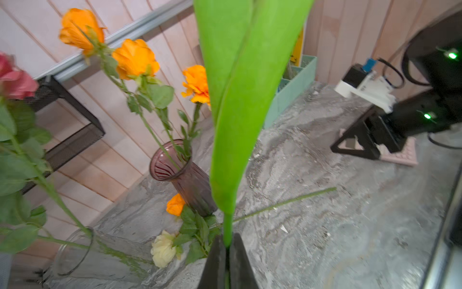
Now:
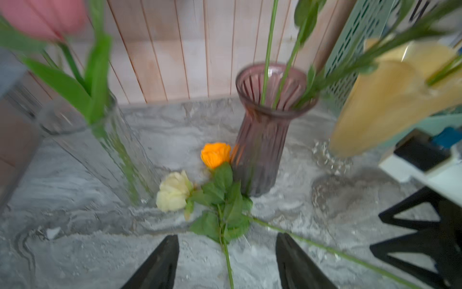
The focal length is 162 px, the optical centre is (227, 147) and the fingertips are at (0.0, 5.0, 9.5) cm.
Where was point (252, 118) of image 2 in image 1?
[176, 180]
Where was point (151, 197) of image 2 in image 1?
[151, 264]
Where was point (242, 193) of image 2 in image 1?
[203, 216]
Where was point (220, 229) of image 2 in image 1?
[203, 248]
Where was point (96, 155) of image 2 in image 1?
[99, 265]
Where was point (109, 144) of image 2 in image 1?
[103, 254]
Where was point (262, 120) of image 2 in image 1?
[180, 177]
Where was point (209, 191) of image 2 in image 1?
[185, 230]
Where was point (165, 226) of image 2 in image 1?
[170, 274]
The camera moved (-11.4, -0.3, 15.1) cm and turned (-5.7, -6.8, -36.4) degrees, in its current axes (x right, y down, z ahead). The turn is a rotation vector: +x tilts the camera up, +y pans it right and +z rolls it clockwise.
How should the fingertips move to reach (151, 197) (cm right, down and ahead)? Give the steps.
Match in image 1: (151, 264)
Lens distortion: small, but non-square pixels can throw off triangulation
Depth ≈ 30.9 cm
Right of the camera ≈ -14.4 cm
Down from the camera ≈ 8.8 cm
From the fingertips = (right, down, depth) − fingertips = (-14.4, 8.8, 30.9) − (0.0, 5.0, 9.5) = (-14.4, 3.8, 21.4) cm
If I closed now, would that point be between the fingertips? no
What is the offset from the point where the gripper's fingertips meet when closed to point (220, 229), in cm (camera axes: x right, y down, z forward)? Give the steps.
Match in image 1: (203, 248)
Lens distortion: small, but non-square pixels can throw off triangulation
Depth ≈ 27.5 cm
Right of the camera ≈ -1.1 cm
Down from the camera ≈ 13.0 cm
From the fingertips = (right, down, depth) − fingertips = (-1.1, 13.0, 27.5) − (0.0, 5.0, 9.5) = (-1.1, 8.0, 18.0) cm
If I closed now, would that point be between the fingertips? no
